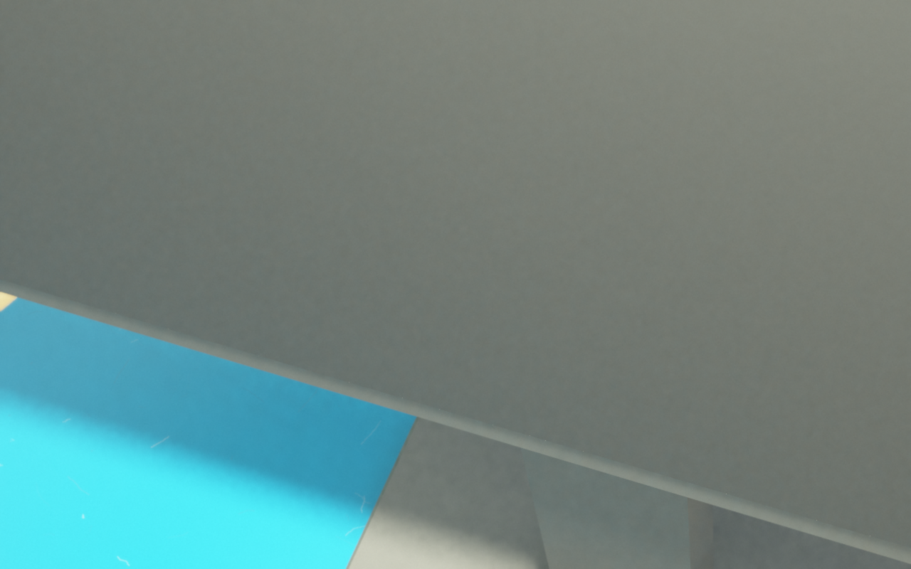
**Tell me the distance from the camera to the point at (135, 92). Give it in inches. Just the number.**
14.6

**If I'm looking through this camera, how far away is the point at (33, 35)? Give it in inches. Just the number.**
14.4

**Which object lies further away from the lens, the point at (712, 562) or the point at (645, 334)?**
point at (712, 562)

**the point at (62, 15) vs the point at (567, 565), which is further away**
point at (567, 565)

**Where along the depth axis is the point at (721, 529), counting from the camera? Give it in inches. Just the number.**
22.8

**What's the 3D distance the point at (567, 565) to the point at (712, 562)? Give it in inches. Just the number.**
2.2

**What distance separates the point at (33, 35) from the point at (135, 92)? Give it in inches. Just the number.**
1.1

